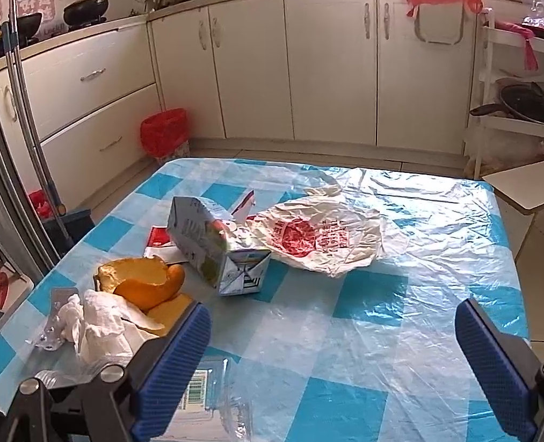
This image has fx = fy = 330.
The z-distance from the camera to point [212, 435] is 7.2 inches.
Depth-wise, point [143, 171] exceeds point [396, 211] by 49.5 inches.
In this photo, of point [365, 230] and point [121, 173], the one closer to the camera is point [365, 230].
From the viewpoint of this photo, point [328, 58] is 46.4 inches away.
